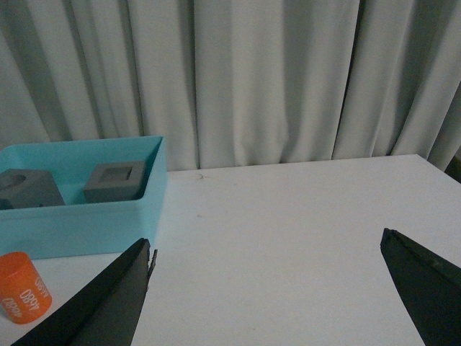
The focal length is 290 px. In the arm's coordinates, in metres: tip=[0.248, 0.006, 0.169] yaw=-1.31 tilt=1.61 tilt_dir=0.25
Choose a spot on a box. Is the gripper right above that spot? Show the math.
Box: pixel (79, 236)
Spot straight below the gripper: below the image
Offset right in the image: about -0.244 m
Offset up in the image: about 0.265 m
Image right, in the arm's axes = (cos(yaw), sin(yaw)) = (cos(-1.31), sin(-1.31)) = (0.258, -0.966)
Image up, in the arm's axes = (-sin(yaw), cos(yaw)) = (0.966, 0.258)
Move = offset right * image right + offset up * image up = -0.244 * (0.258, -0.966) + 0.265 * (0.966, 0.258) = (0.193, 0.304) m
Goal = tip + move = (0.248, 0.006) + (0.193, 0.304) = (0.441, 0.310) m
Length of the move = sqrt(0.193^2 + 0.304^2) = 0.360 m
Lined up (within 0.02 m)? 0.360 >= 0.02, so no
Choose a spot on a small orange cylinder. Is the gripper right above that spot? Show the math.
Small orange cylinder: pixel (24, 295)
Spot straight below the gripper: below the image
Offset right in the image: about -0.262 m
Offset up in the image: about 0.159 m
Image right, in the arm's axes = (cos(yaw), sin(yaw)) = (cos(-1.31), sin(-1.31)) = (0.258, -0.966)
Image up, in the arm's axes = (-sin(yaw), cos(yaw)) = (0.966, 0.258)
Move = offset right * image right + offset up * image up = -0.262 * (0.258, -0.966) + 0.159 * (0.966, 0.258) = (0.086, 0.294) m
Goal = tip + move = (0.248, 0.006) + (0.086, 0.294) = (0.334, 0.300) m
Length of the move = sqrt(0.086^2 + 0.294^2) = 0.306 m
Lined up (within 0.02 m)? 0.306 >= 0.02, so no
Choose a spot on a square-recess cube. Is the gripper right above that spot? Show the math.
Square-recess cube: pixel (112, 182)
Spot straight below the gripper: below the image
Offset right in the image: about -0.214 m
Offset up in the image: about 0.350 m
Image right, in the arm's axes = (cos(yaw), sin(yaw)) = (cos(-1.31), sin(-1.31)) = (0.258, -0.966)
Image up, in the arm's axes = (-sin(yaw), cos(yaw)) = (0.966, 0.258)
Move = offset right * image right + offset up * image up = -0.214 * (0.258, -0.966) + 0.350 * (0.966, 0.258) = (0.283, 0.297) m
Goal = tip + move = (0.248, 0.006) + (0.283, 0.297) = (0.531, 0.303) m
Length of the move = sqrt(0.283^2 + 0.297^2) = 0.410 m
Lined up (within 0.02 m)? 0.410 >= 0.02, so no
